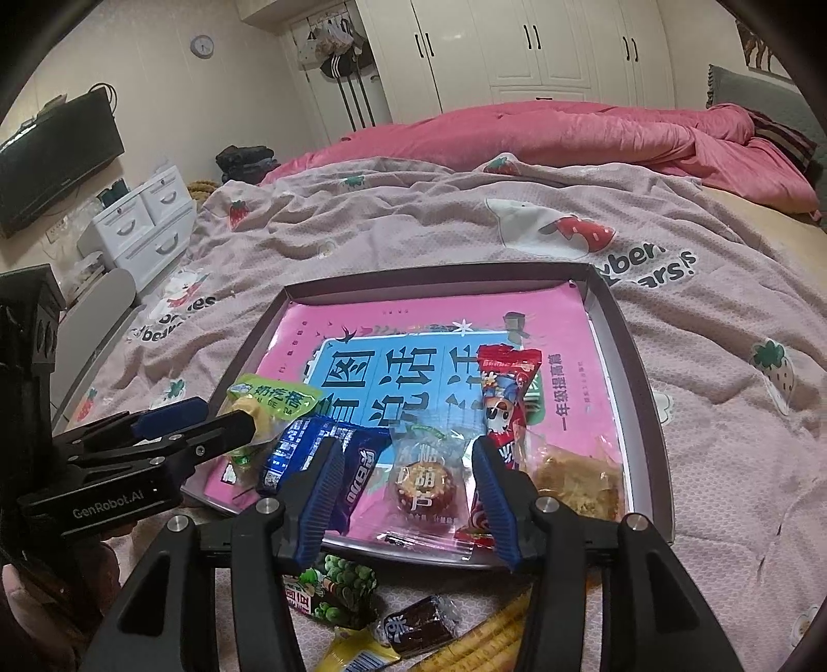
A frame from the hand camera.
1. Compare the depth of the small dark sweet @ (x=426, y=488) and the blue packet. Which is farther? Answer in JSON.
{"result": "blue packet"}
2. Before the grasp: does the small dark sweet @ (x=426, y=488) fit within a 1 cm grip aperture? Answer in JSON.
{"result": false}
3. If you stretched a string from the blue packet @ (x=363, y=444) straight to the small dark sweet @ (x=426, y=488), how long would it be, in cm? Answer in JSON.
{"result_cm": 5.6}
